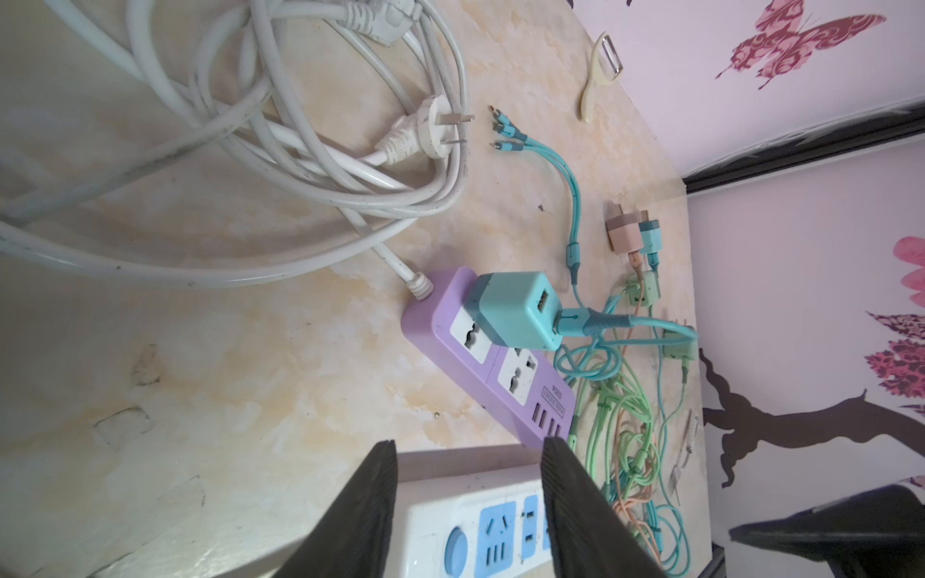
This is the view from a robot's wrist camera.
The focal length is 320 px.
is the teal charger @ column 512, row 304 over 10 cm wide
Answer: no
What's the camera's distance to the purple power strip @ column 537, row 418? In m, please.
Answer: 0.23 m.
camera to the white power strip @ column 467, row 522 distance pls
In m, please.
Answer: Approximately 0.18 m.
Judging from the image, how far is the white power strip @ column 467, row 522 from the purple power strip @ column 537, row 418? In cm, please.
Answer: roughly 8 cm
